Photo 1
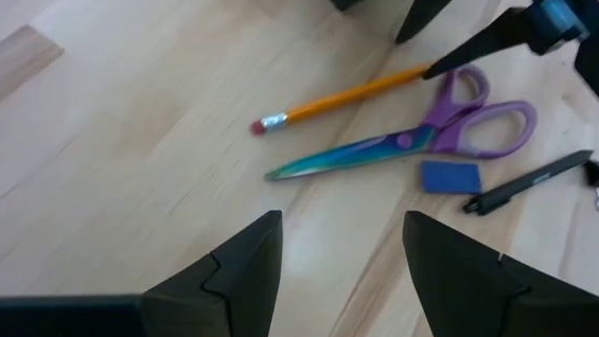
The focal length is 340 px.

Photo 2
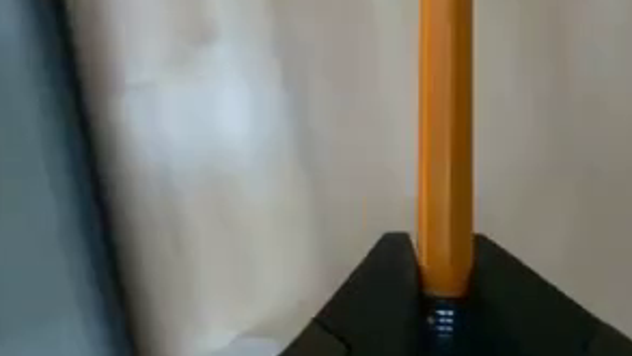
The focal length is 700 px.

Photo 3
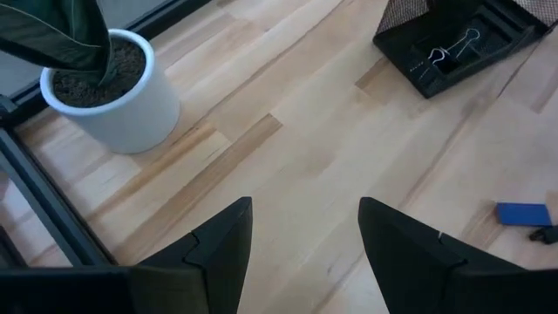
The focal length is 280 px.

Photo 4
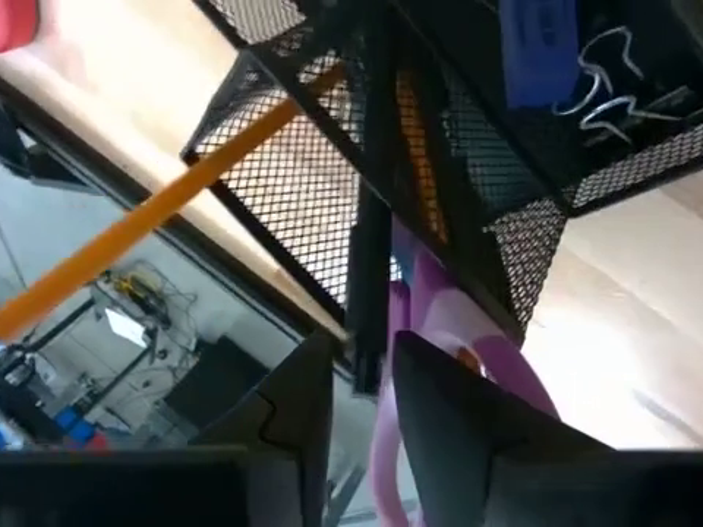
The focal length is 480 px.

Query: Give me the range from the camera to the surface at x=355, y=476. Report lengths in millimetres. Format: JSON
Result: {"answer_mm": 2841}
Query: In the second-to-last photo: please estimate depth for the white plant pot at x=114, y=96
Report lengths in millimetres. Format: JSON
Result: {"answer_mm": 230}
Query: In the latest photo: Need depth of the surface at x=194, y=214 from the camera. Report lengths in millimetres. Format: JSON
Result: {"answer_mm": 361}
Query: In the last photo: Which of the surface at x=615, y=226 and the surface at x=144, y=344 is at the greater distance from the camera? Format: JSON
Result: {"answer": "surface at x=144, y=344"}
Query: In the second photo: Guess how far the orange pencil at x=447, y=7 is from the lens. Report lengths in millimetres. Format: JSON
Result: {"answer_mm": 83}
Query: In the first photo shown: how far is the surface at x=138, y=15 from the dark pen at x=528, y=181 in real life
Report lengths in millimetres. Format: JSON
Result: {"answer_mm": 278}
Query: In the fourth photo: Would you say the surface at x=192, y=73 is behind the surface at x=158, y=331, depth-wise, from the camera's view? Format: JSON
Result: {"answer": false}
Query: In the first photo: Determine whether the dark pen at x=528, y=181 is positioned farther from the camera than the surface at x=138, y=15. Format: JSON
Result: {"answer": true}
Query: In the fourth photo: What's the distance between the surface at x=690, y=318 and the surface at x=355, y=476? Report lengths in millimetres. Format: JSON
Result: {"answer_mm": 2919}
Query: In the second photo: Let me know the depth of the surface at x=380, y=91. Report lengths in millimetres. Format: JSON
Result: {"answer_mm": 278}
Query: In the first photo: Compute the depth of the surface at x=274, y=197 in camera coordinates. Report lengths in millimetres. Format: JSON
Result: {"answer_mm": 192}
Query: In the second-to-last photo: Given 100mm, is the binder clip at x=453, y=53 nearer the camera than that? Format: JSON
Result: {"answer": false}
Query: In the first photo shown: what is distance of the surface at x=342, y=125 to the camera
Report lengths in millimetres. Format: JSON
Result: {"answer_mm": 216}
